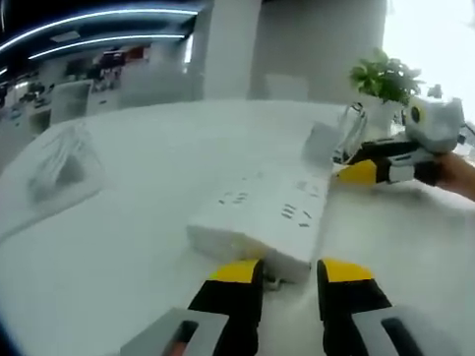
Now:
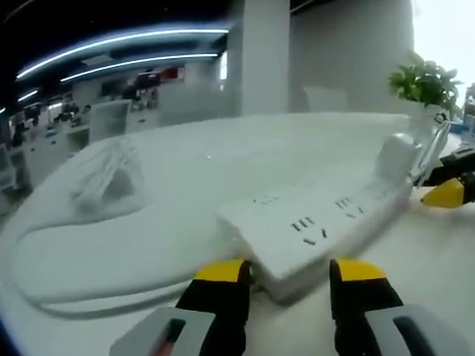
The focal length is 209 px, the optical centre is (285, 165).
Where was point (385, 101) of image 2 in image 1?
[347, 94]
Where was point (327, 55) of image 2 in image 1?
[294, 44]
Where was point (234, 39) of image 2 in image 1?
[202, 22]
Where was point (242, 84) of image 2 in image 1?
[205, 68]
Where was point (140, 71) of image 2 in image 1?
[106, 49]
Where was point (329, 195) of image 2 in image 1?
[252, 187]
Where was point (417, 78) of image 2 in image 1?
[379, 74]
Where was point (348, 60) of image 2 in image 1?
[314, 51]
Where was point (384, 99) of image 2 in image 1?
[345, 92]
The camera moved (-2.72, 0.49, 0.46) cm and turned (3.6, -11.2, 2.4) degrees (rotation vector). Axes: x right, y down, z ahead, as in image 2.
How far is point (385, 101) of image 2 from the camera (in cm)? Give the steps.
Same point in image 1: (347, 94)
Lens distortion: too large to triangulate
Depth ~ 208.6 cm
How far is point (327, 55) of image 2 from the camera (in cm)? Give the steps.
Same point in image 1: (294, 44)
Lens distortion: too large to triangulate
Depth ~ 256.6 cm
